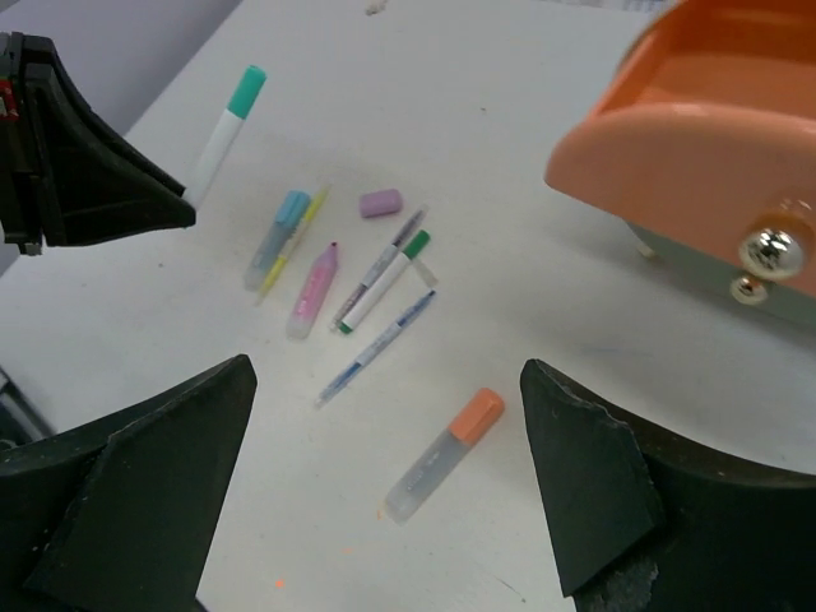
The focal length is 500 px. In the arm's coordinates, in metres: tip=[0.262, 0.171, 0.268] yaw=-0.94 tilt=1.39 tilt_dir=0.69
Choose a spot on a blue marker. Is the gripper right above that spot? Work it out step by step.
Blue marker: at (415, 311)
Spot straight below the gripper: (506, 495)
Error right in the image ≈ -0.069 m
Error up in the image ≈ 0.160 m
Image right, in the arm's axes = (cos(yaw), sin(yaw)) = (cos(-0.94), sin(-0.94)) = (0.590, -0.808)
Image up, in the arm's axes = (-sin(yaw), cos(yaw)) = (0.808, 0.590)
Move = error right × image right + error up × image up = -0.069 × (0.590, -0.808) + 0.160 × (0.808, 0.590) = (0.089, 0.150) m
Target = tip + move = (0.262, 0.171) + (0.089, 0.150) = (0.351, 0.321) m
Distance to move = √(0.089² + 0.150²) = 0.174 m
Lined up (within 0.02 m)? 0.174 ≥ 0.02, so no
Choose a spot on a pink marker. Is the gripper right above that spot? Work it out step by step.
Pink marker: at (324, 268)
Spot straight below the gripper: (506, 495)
Error right in the image ≈ -0.159 m
Error up in the image ≈ 0.216 m
Image right, in the arm's axes = (cos(yaw), sin(yaw)) = (cos(-0.94), sin(-0.94)) = (0.590, -0.808)
Image up, in the arm's axes = (-sin(yaw), cos(yaw)) = (0.808, 0.590)
Move = error right × image right + error up × image up = -0.159 × (0.590, -0.808) + 0.216 × (0.808, 0.590) = (0.081, 0.256) m
Target = tip + move = (0.262, 0.171) + (0.081, 0.256) = (0.343, 0.427) m
Distance to move = √(0.081² + 0.256²) = 0.269 m
Lined up (within 0.02 m)? 0.269 ≥ 0.02, so no
